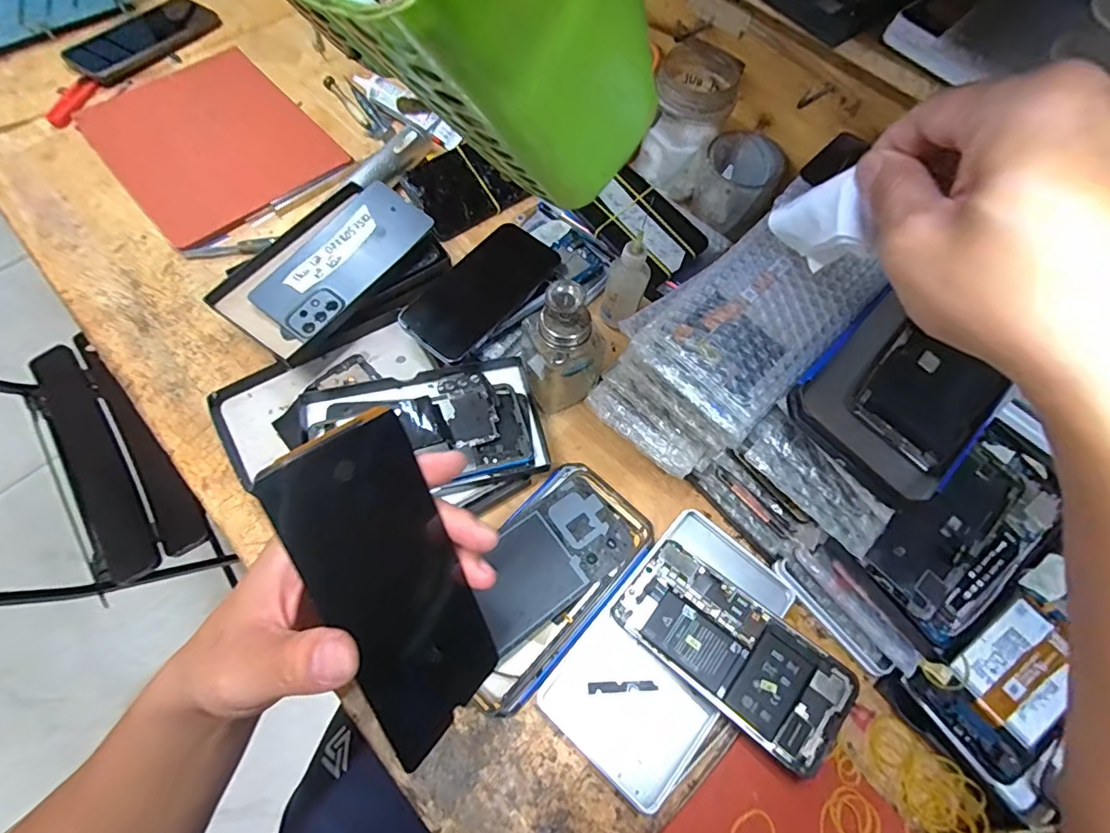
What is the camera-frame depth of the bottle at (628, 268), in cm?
44.1
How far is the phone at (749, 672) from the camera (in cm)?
36.7
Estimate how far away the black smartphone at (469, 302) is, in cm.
46.8
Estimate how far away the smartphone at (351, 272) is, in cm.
46.2
